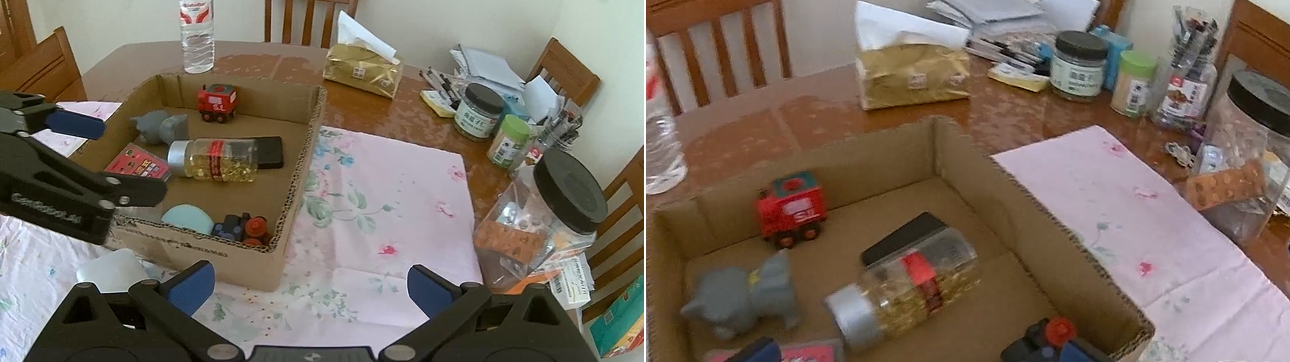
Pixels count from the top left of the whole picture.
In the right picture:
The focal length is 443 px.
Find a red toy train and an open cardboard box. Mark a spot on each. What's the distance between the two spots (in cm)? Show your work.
Red toy train: at (793, 211), depth ~ 31.2 cm
Open cardboard box: at (968, 154), depth ~ 33.5 cm
Gap across the image ~ 13.6 cm
Depth gap = 33.5 - 31.2 = 2.3 cm
Straight-line distance = sqrt(gap across the image**2 + depth gap**2) = sqrt(13.6**2 + 2.3**2) = 13.8 cm
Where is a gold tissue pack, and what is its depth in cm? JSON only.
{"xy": [912, 77], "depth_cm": 48.4}
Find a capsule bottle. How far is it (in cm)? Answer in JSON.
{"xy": [909, 293], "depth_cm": 24.9}
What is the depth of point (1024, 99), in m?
0.53
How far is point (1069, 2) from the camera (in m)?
1.17
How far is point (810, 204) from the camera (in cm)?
31.5
